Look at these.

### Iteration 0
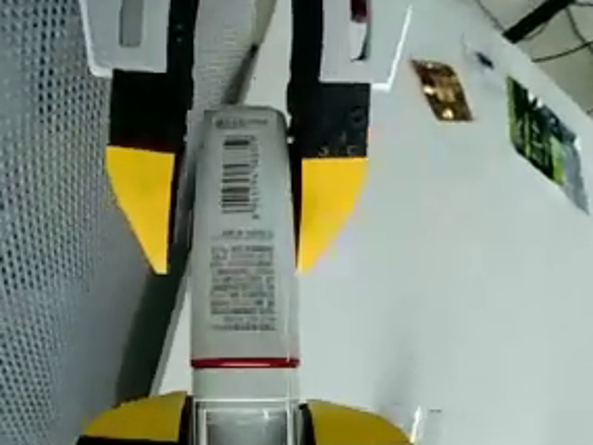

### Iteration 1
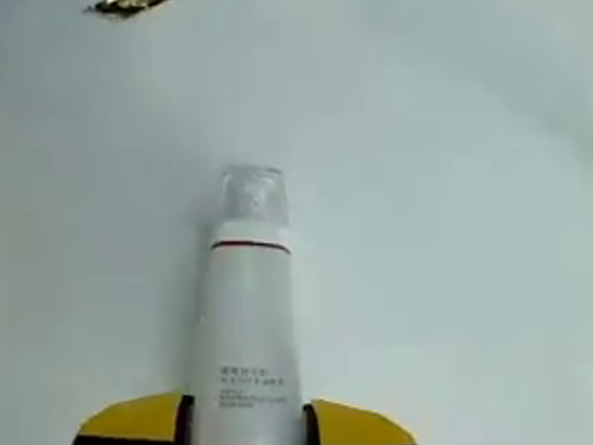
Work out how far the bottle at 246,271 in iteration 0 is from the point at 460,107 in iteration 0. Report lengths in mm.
approximately 328 mm

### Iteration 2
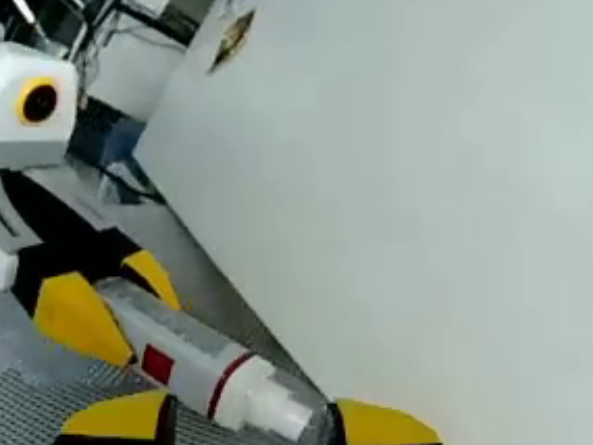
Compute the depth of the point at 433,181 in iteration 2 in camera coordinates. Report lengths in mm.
approximately 164 mm
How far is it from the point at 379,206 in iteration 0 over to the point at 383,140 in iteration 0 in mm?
approximately 53 mm

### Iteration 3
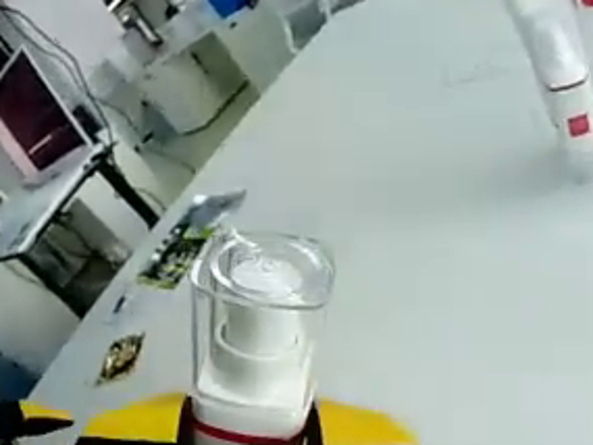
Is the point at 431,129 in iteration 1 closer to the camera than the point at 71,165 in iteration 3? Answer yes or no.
yes
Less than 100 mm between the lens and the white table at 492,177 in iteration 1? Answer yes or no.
no
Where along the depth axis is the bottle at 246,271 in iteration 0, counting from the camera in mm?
approximately 114 mm
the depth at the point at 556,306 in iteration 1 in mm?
approximately 163 mm
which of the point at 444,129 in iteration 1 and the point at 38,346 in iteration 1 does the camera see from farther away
the point at 444,129 in iteration 1
